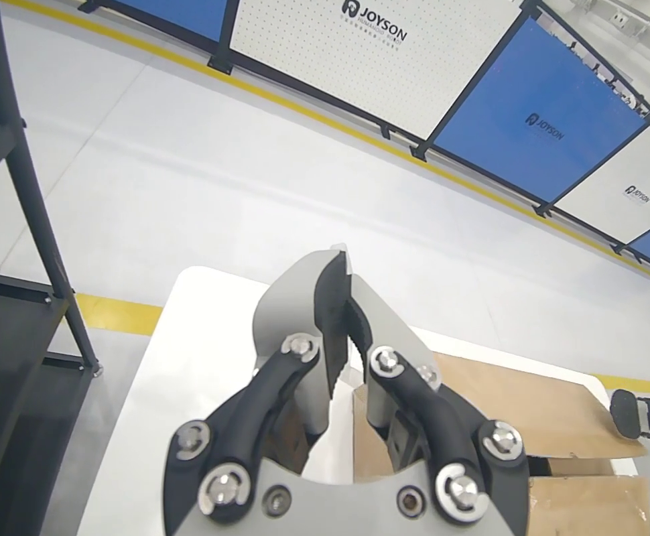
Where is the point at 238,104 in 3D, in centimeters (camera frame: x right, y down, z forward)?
(-48.6, -91.9, 182.9)

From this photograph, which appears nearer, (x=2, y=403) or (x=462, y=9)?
(x=2, y=403)

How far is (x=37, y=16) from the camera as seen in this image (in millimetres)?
1583

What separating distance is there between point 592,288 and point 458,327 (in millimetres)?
1730

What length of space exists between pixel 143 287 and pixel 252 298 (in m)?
0.74

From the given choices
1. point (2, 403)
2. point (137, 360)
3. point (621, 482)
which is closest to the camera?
point (621, 482)

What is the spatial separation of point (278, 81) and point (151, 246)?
58.65 inches

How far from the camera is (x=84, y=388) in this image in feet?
2.58

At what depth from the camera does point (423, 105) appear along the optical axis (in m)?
2.14

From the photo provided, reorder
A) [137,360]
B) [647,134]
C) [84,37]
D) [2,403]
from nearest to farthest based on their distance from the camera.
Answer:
[2,403] → [137,360] → [84,37] → [647,134]

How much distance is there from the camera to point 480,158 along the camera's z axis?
2.43 m

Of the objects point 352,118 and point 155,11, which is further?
point 352,118

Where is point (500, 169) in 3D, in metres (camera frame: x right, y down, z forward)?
(1.415, -0.799, 2.498)

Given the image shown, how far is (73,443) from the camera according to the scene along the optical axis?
2.492 ft

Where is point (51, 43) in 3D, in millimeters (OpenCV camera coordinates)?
(-1311, -1074, 1515)

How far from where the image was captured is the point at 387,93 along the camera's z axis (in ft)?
6.85

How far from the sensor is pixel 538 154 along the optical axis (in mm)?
2375

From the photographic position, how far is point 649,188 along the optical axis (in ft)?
8.38

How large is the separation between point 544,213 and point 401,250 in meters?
2.02

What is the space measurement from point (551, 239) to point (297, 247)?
2.35 metres

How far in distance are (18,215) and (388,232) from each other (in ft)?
4.85

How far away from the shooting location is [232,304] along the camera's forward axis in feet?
1.51

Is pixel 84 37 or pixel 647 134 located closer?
pixel 84 37
